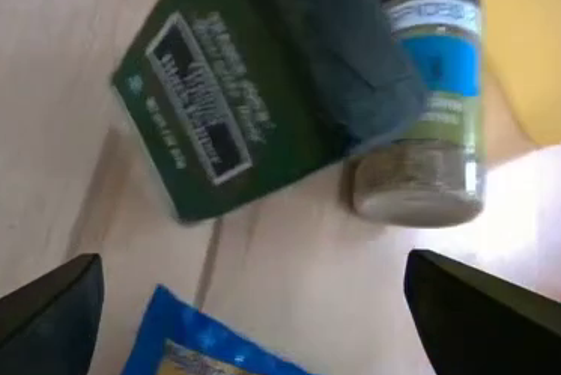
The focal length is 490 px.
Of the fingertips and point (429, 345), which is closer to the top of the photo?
the fingertips
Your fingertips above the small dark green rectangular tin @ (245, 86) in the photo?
no
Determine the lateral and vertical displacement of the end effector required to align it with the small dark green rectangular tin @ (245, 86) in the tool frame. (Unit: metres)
0.005 left and 0.040 up
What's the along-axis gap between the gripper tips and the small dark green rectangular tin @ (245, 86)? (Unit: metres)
0.015
